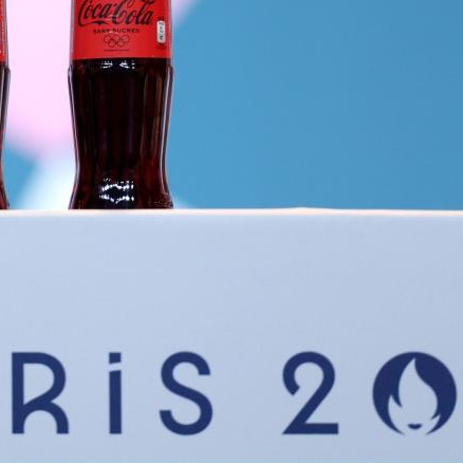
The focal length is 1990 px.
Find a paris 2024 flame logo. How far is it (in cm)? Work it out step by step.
Pixel: (414, 394)
Edge pixels: (375, 382), (454, 408)
Apparent size = √((454 - 375)² + (408 - 382)²) = 83 px
Actual size ≈ 4.3 cm
Depth = focal length × actual size / apparent size = 1990 × 4.3 / 83 = 103.1 cm
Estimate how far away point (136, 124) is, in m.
1.27
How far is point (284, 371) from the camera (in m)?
1.03
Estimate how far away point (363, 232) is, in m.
1.03
